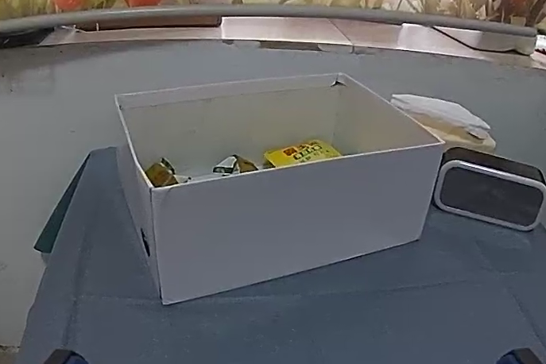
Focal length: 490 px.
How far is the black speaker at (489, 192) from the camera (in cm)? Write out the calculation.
Actual span ≈ 8.2 cm
Opposite edges: (482, 221), (499, 155)
Apparent span = √((499 − 482)² + (221 − 155)²) = 68 px
Depth = focal length × actual span / apparent span = 490 × 8.2 / 68 = 59.1 cm
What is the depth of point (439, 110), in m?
0.57
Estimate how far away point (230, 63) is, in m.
0.69
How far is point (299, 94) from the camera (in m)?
0.59
